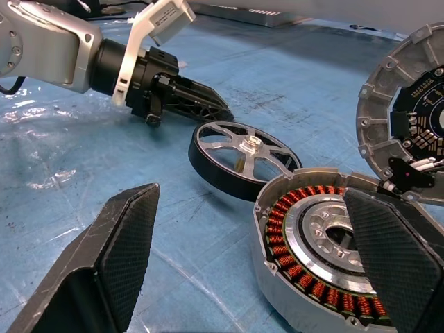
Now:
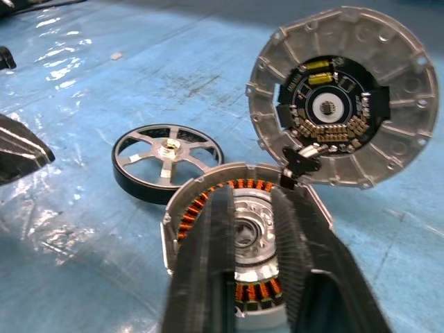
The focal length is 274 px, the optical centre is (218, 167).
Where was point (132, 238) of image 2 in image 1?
[199, 229]
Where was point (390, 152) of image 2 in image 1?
out of view
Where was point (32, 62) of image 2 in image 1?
hidden
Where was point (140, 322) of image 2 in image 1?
[210, 321]
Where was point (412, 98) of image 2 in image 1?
out of view
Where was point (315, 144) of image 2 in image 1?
[431, 158]
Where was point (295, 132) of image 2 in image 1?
[408, 142]
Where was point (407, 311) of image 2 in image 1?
out of view
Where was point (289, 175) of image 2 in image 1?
[391, 189]
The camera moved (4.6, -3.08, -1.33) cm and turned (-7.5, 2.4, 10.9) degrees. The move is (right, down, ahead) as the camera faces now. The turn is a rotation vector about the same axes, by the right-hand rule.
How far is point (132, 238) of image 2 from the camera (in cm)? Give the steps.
Match in image 1: (199, 229)
Lens distortion: small
Without the rotation = (199, 229) rotated by (7.5, -2.4, -10.9) degrees = (197, 196)
Shift in x = 197 − 132 = 65 px
Pixels from centre = 197 − 218 = -21 px
Depth = (focal length × move right − pixels from centre × move ahead) ÷ shift = (274 × 4.6 − (-21) × (-1.33)) ÷ 65 = (1260.4 − 27.93) ÷ 65 = 1232.47 ÷ 65 = 19.0 cm
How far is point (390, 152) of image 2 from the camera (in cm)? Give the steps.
Match in image 1: out of view, so can't triangulate
Depth ≈ 13.1 cm
